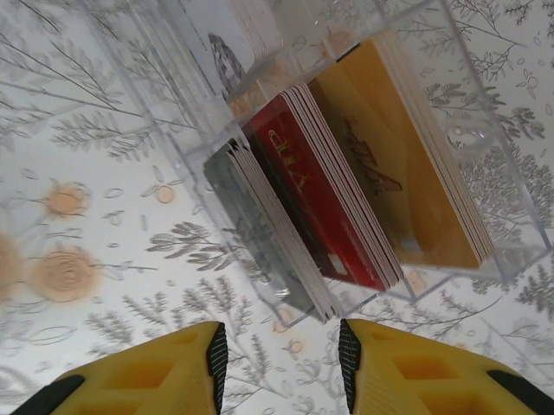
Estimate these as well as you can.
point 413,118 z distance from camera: 10.6 cm.
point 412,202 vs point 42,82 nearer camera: Point 412,202.
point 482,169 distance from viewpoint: 23.2 cm.
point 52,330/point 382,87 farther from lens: Point 52,330.
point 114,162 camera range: 17.6 cm.
